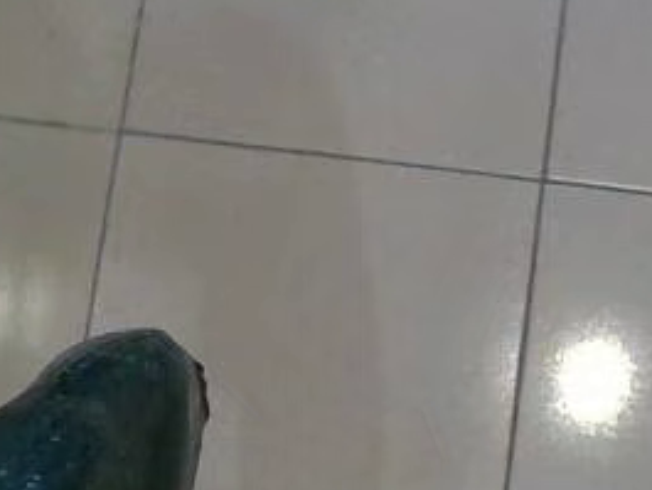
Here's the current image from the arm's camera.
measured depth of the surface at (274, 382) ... 672 mm
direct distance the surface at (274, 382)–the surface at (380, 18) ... 267 mm
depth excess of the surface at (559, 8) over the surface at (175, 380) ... 619 mm
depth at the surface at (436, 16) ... 721 mm
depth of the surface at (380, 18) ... 723 mm
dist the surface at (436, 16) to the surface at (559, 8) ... 88 mm
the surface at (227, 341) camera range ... 681 mm
